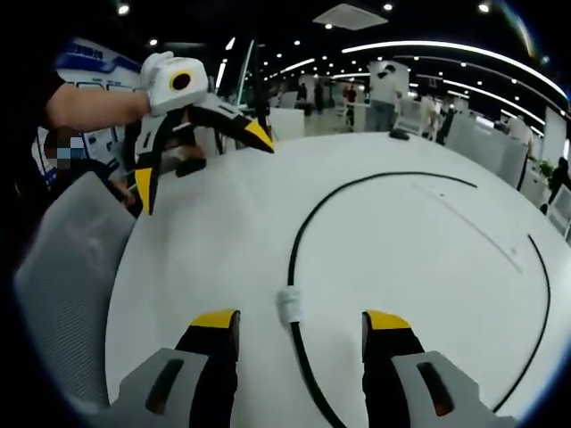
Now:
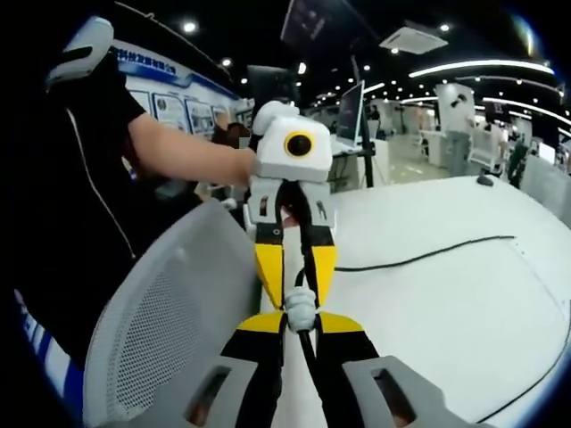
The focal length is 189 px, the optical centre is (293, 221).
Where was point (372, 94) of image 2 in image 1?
[301, 70]
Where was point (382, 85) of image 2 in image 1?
[312, 60]
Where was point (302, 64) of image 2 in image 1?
[230, 41]
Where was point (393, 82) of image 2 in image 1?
[324, 57]
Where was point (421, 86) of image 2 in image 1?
[354, 61]
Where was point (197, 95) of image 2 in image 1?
[120, 79]
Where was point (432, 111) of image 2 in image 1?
[362, 86]
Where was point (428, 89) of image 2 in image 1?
[361, 65]
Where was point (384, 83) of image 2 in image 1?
[315, 58]
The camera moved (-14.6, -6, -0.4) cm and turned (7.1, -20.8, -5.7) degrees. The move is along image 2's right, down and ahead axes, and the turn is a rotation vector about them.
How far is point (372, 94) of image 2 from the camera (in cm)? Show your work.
Same point in image 1: (301, 70)
Lens distortion: too large to triangulate
Estimated depth: about 437.8 cm
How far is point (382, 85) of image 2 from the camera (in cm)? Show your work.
Same point in image 1: (312, 60)
Lens distortion: too large to triangulate
Estimated depth: about 408.4 cm
